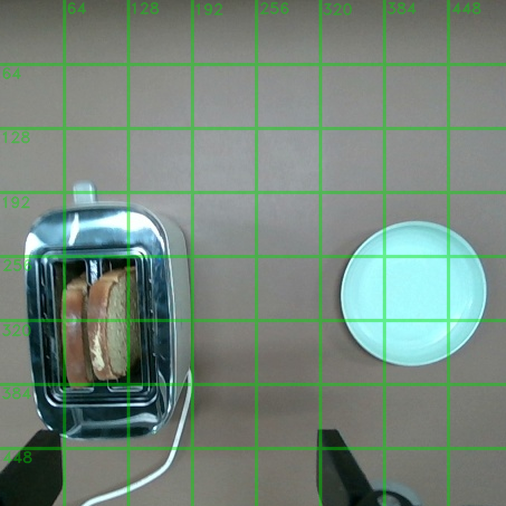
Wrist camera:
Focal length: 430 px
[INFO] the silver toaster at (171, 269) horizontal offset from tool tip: 39 millimeters left
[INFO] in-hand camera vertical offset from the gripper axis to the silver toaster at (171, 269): 40 millimeters up
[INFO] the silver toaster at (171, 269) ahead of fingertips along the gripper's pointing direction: 298 millimeters
